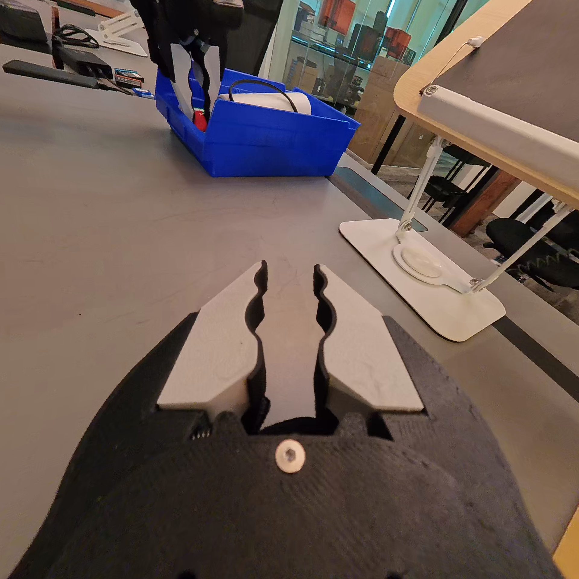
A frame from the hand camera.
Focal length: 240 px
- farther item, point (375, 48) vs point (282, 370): point (375, 48)
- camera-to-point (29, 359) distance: 0.150 m
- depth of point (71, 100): 0.415 m
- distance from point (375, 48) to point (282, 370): 5.968 m
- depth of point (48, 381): 0.146 m
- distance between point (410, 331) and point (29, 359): 0.312 m
